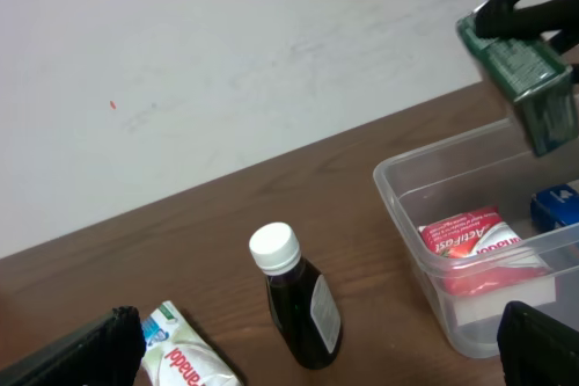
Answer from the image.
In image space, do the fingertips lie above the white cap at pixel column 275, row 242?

no

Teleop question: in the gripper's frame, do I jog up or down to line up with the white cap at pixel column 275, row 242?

down

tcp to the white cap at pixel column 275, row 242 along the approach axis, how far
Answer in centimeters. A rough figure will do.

roughly 13 centimeters

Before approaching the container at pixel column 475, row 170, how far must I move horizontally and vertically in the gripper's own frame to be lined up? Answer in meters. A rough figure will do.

right: 0.14 meters / down: 0.05 meters

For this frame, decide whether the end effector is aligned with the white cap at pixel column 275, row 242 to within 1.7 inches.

no

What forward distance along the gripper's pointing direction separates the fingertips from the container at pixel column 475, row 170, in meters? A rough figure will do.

roughly 0.22 meters

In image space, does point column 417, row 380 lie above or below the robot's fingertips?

below

